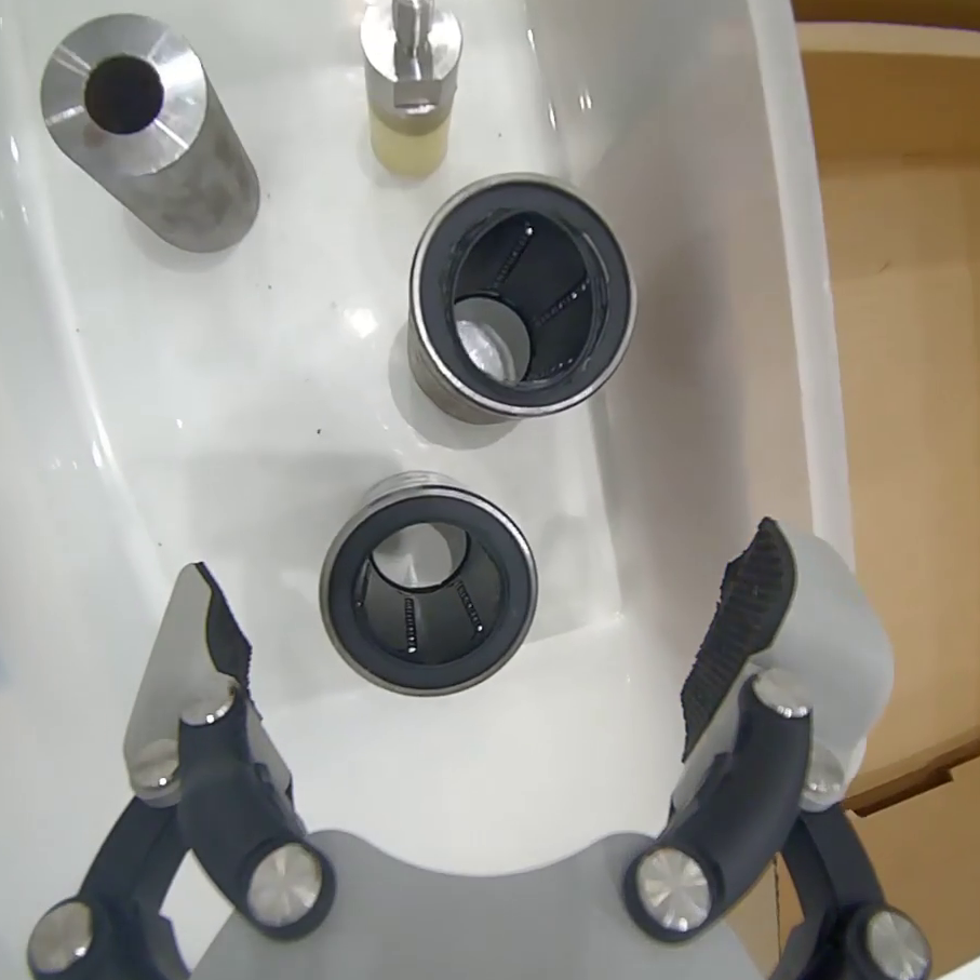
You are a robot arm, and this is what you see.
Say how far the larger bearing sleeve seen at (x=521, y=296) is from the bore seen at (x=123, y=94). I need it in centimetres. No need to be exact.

~11 cm

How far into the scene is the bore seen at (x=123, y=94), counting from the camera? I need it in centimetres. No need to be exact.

~11 cm

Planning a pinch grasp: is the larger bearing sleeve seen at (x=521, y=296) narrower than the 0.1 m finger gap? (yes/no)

Yes

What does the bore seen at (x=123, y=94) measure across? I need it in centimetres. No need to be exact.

~2 cm

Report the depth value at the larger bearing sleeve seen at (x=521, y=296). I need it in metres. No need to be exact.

~0.16 m

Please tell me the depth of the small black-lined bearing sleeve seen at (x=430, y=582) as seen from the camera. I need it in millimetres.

~195 mm

